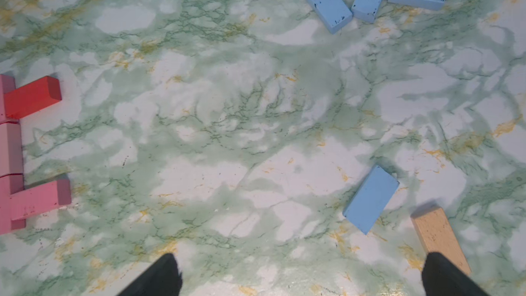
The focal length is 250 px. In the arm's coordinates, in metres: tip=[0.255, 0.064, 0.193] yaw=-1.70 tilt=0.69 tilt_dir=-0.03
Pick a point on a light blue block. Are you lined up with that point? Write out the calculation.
Light blue block: pixel (370, 198)
Spot straight below the gripper: (308, 213)
Offset right in the picture ≈ 0.063 m
Offset up in the picture ≈ 0.015 m
Picture right, in the arm's axes = (cos(yaw), sin(yaw)) = (cos(-1.70), sin(-1.70)) = (-0.129, -0.992)
Picture up, in the arm's axes = (-sin(yaw), cos(yaw)) = (0.992, -0.129)
Move = offset right × picture right + offset up × picture up = 0.063 × (-0.129, -0.992) + 0.015 × (0.992, -0.129) = (0.007, -0.064) m
Target = tip + move = (0.255, 0.064) + (0.007, -0.064) = (0.262, 0.000) m
Length of the move = √(0.007² + (-0.064)²) = 0.064 m
Lined up (within 0.02 m)? 0.064 ≥ 0.02, so no
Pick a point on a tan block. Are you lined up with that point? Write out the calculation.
Tan block: pixel (437, 239)
Spot straight below the gripper: (308, 213)
Offset right in the picture ≈ 0.124 m
Offset up in the picture ≈ -0.019 m
Picture right, in the arm's axes = (cos(yaw), sin(yaw)) = (cos(-1.70), sin(-1.70)) = (-0.129, -0.992)
Picture up, in the arm's axes = (-sin(yaw), cos(yaw)) = (0.992, -0.129)
Move = offset right × picture right + offset up × picture up = 0.124 × (-0.129, -0.992) + (-0.019) × (0.992, -0.129) = (-0.035, -0.121) m
Target = tip + move = (0.255, 0.064) + (-0.035, -0.121) = (0.220, -0.057) m
Length of the move = √((-0.035)² + (-0.121)²) = 0.126 m
Lined up (within 0.02 m)? 0.126 ≥ 0.02, so no
